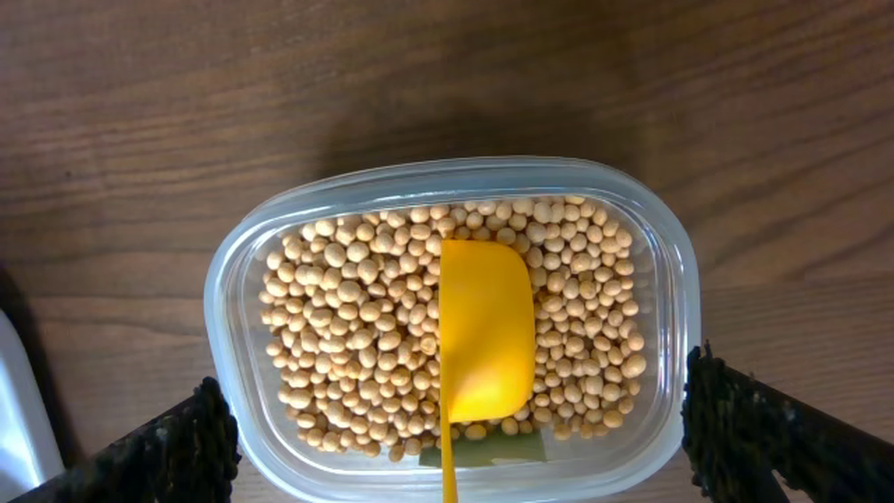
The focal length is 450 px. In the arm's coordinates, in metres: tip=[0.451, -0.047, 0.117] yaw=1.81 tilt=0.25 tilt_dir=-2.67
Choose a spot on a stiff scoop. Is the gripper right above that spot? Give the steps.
Stiff scoop: at (486, 329)
Where the gripper would land: (453, 325)
Error right in the picture ≈ 0.011 m
Error up in the picture ≈ -0.002 m
Picture right, in the arm's axes = (cos(yaw), sin(yaw)) = (cos(1.81), sin(1.81)) = (-0.237, 0.972)
Picture up, in the arm's axes = (-sin(yaw), cos(yaw)) = (-0.972, -0.237)
Move = error right * picture right + error up * picture up = 0.011 * (-0.237, 0.972) + (-0.002) * (-0.972, -0.237) = (-0.001, 0.011) m
New position = tip + move = (0.451, -0.047) + (-0.001, 0.011) = (0.450, -0.036) m
Distance to move = sqrt((-0.001)^2 + 0.011^2) = 0.011 m
Lined up (within 0.02 m)? 0.011 < 0.02, so yes
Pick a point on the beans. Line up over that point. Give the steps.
Beans: at (349, 322)
Where the gripper would land: (453, 325)
Error right in the picture ≈ -0.038 m
Error up in the picture ≈ -0.005 m
Picture right, in the arm's axes = (cos(yaw), sin(yaw)) = (cos(1.81), sin(1.81)) = (-0.237, 0.972)
Picture up, in the arm's axes = (-sin(yaw), cos(yaw)) = (-0.972, -0.237)
Move = error right * picture right + error up * picture up = -0.038 * (-0.237, 0.972) + (-0.005) * (-0.972, -0.237) = (0.014, -0.036) m
New position = tip + move = (0.451, -0.047) + (0.014, -0.036) = (0.465, -0.083) m
Distance to move = sqrt(0.014^2 + (-0.036)^2) = 0.039 m
Lined up before the move (within 0.02 m)? 0.039 >= 0.02, so no
